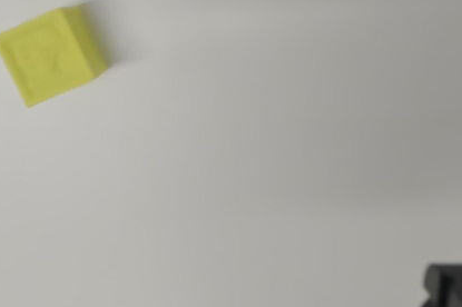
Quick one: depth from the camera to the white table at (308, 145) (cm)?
It's 45.4 centimeters away.
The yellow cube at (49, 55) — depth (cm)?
It's roughly 39.5 centimeters from the lens.
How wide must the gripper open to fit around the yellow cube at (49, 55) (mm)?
That'd be about 71 millimeters.
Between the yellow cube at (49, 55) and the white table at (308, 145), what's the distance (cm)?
21.2 centimeters
